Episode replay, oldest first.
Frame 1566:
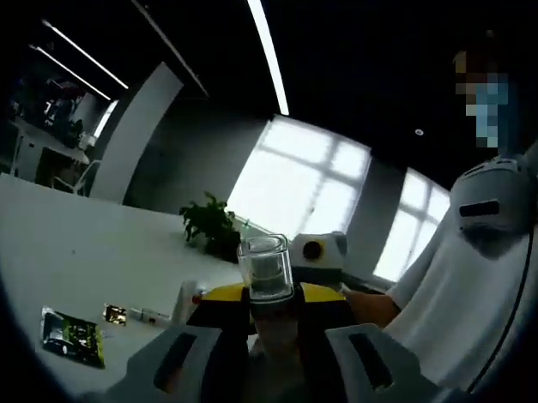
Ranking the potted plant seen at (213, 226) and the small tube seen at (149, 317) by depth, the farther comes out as the potted plant.
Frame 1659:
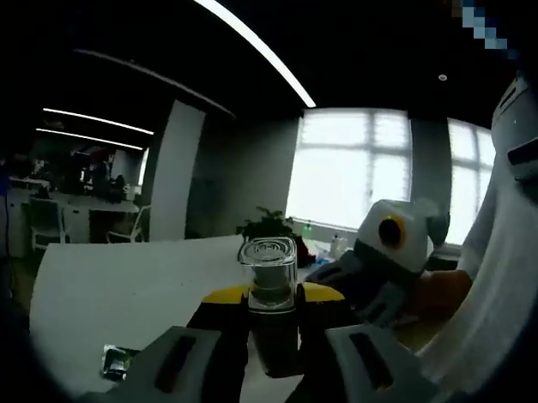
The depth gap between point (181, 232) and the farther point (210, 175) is 0.65 m.
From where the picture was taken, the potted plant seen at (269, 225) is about 1.14 m away.
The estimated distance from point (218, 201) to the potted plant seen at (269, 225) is 2.51 m.
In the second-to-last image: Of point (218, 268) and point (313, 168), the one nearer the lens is point (218, 268).
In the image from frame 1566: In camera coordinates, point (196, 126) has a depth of 3.04 m.
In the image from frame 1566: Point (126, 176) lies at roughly 2.30 m from the camera.
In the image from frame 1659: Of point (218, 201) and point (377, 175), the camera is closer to point (377, 175).
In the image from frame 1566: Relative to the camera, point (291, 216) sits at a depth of 2.59 m.
